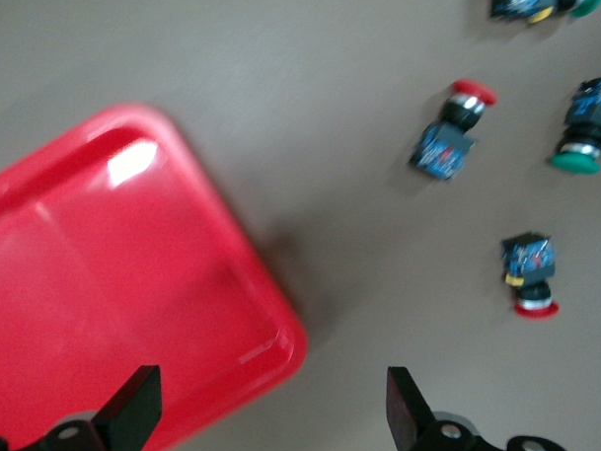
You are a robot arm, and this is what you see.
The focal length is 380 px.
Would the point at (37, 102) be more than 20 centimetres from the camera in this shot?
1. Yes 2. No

1.

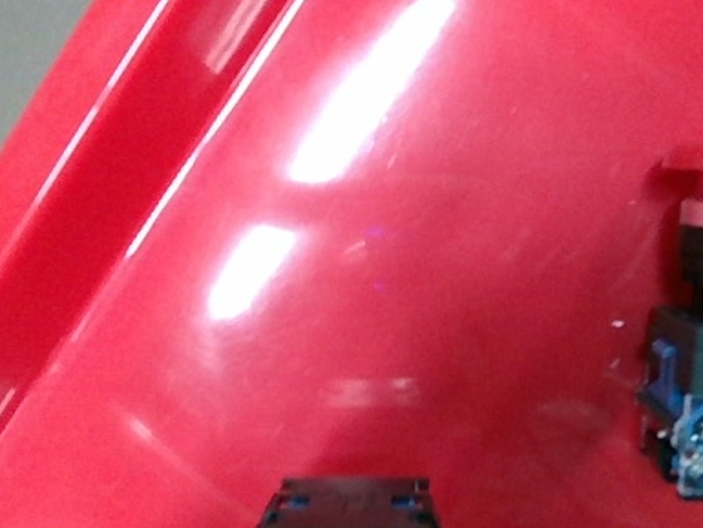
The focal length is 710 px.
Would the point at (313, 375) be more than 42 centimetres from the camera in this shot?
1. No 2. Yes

1.

